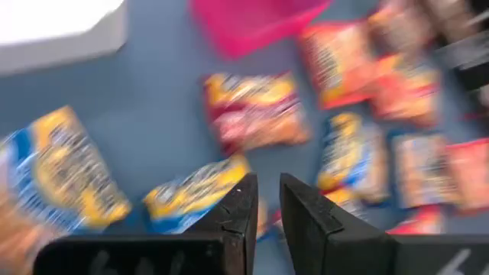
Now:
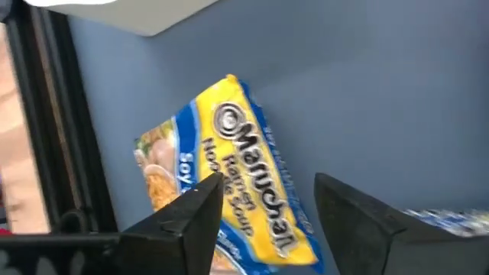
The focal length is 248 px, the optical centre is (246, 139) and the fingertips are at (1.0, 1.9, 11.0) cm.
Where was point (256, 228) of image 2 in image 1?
[87, 202]
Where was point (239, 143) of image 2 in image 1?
[73, 147]
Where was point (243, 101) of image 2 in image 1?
[74, 123]
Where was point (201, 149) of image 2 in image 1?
[40, 150]
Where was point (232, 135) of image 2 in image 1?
[67, 143]
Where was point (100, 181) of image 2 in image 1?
out of view
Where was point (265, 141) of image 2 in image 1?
[93, 146]
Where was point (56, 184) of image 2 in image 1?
out of view
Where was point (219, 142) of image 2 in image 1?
[57, 147]
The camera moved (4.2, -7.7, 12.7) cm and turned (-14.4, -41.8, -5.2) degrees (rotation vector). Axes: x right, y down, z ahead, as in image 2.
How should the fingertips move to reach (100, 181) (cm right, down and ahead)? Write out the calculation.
In image 1: out of view, so can't triangulate
Depth ≈ 23.4 cm
Right of the camera = (x - centre x) × depth / focal length = (100 - 246) × 23.4 / 248 = -13.8 cm
Down from the camera = (y - centre y) × depth / focal length = (181 - 139) × 23.4 / 248 = 4.0 cm
Offset = (right, down, depth) - fingertips = (-13.8, 4.0, 23.4) - (1.0, 1.9, 11.0) = (-14.8, 2.1, 12.4) cm
Would closing now pinch that exact spot? no
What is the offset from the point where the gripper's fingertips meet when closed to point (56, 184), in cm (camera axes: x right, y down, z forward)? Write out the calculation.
In image 1: out of view, so can't triangulate
Depth ≈ 23.7 cm
Right of the camera ≈ -18.4 cm
Down from the camera ≈ 4.3 cm
Offset = (right, down, depth) - fingertips = (-18.4, 4.3, 23.7) - (1.0, 1.9, 11.0) = (-19.4, 2.4, 12.7) cm
Would closing now pinch that exact spot? no
